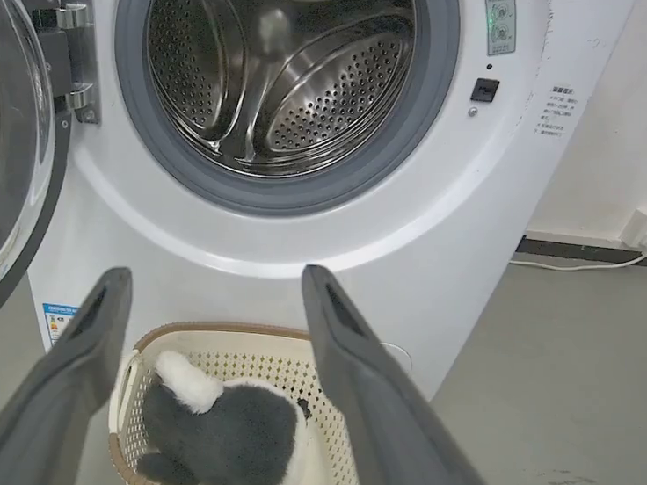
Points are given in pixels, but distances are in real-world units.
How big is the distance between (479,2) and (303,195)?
0.25 m

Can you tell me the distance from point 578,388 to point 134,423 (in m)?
0.77

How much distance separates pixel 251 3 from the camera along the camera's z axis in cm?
71.8

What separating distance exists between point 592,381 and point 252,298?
67.3cm

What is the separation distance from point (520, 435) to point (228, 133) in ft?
2.34

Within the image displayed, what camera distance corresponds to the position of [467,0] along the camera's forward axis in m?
0.42

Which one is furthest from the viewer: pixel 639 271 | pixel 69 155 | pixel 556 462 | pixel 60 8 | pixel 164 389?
pixel 639 271

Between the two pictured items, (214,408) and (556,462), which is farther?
(556,462)

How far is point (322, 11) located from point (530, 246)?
80.8cm

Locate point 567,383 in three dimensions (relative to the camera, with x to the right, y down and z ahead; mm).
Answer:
(428, 254, 851)

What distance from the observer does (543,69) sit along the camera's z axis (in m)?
0.45

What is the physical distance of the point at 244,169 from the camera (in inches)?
20.68

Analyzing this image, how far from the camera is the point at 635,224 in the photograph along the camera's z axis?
121.0cm

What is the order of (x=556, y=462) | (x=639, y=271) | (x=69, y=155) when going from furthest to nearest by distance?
(x=639, y=271), (x=556, y=462), (x=69, y=155)

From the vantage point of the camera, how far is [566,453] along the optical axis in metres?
0.71

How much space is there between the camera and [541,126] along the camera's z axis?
47.5cm

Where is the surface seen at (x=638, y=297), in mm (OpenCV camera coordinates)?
(729, 131, 1150)

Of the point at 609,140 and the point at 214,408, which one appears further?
the point at 609,140

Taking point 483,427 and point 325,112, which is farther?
point 325,112

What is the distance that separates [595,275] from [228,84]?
3.325ft

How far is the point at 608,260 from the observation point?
1.26m

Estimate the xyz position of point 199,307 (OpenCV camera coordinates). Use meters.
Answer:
(-0.168, 0.090, 0.559)

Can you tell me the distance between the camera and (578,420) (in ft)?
2.56
